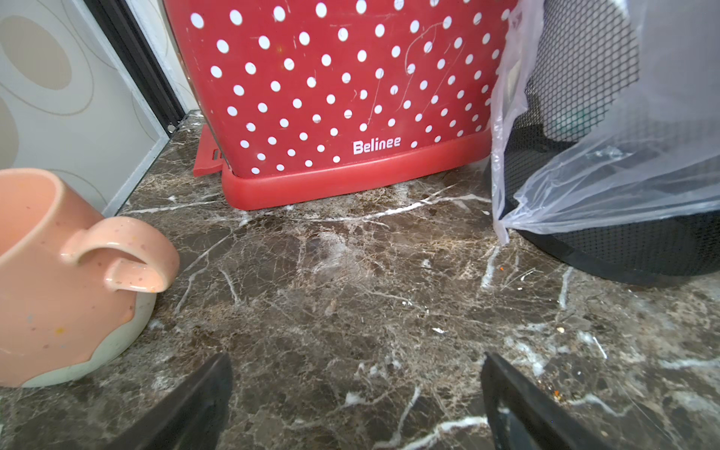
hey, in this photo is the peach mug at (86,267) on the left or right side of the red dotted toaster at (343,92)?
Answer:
left
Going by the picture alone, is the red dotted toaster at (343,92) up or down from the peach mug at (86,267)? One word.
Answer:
up
